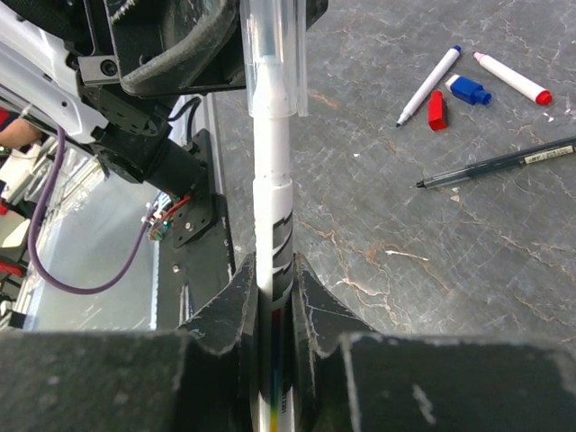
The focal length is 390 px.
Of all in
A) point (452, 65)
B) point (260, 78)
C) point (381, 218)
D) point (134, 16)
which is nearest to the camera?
point (260, 78)

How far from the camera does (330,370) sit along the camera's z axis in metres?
0.033

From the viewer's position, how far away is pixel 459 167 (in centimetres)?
28.8

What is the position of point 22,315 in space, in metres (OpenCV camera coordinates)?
(-0.488, 0.182, 0.698)

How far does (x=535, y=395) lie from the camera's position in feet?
0.104

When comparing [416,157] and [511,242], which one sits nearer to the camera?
[511,242]

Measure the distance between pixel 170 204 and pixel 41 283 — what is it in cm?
40.2

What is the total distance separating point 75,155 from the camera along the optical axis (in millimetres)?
1038

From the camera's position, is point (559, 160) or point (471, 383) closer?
point (471, 383)

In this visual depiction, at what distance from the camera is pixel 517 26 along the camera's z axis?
314mm

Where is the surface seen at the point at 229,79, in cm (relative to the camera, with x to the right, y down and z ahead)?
(-2.2, -5.2, 14.8)

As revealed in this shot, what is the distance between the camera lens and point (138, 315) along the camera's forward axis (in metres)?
0.465

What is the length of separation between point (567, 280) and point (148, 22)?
0.781ft

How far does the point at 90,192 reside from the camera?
32.06 inches

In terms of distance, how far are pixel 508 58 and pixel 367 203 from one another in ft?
0.516

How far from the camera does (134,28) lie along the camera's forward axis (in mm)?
130

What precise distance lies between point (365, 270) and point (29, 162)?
1.311 m

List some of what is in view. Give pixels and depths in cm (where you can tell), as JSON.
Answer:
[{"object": "red-ended white pen", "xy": [512, 78], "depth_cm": 28.5}, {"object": "blue cap", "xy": [470, 88], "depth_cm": 30.1}, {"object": "red cap", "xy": [436, 110], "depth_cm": 31.2}, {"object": "slim dark pen", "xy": [514, 161], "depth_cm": 25.6}, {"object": "clear cap", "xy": [273, 54]}, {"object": "blue-tipped white pen", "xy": [428, 85], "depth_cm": 33.6}]
